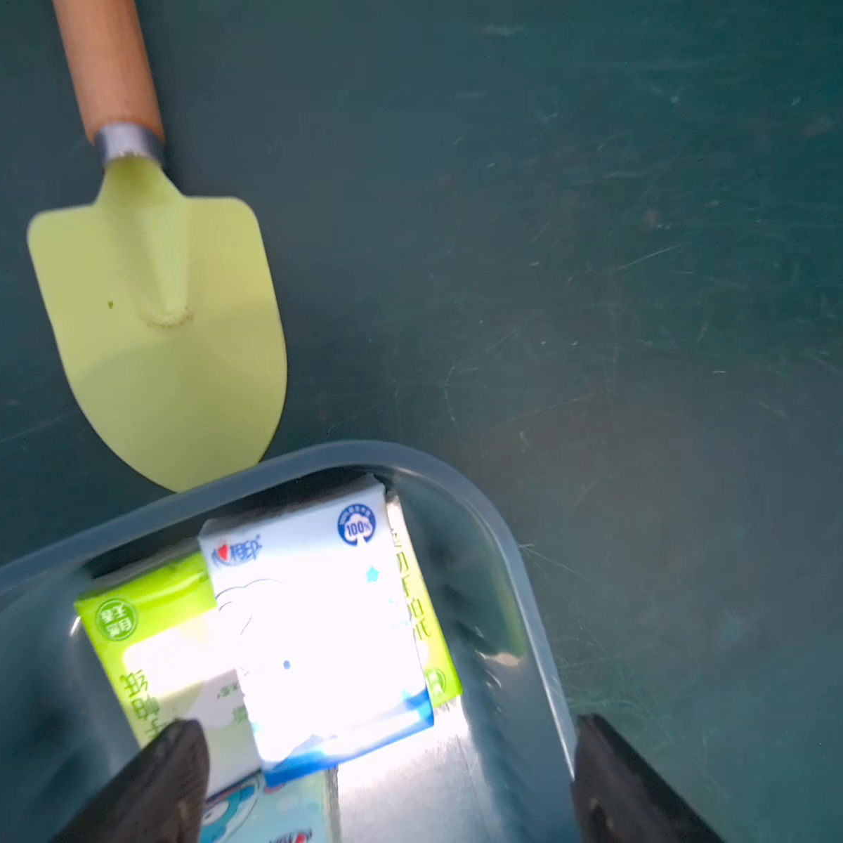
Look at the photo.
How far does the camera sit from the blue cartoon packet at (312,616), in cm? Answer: approximately 13.2cm
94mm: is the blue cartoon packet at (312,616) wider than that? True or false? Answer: false
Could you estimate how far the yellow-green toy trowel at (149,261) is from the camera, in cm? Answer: approximately 15.1cm
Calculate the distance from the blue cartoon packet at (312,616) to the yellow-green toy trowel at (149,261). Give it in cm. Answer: approximately 11.6cm
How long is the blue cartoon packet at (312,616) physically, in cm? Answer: approximately 7.1cm
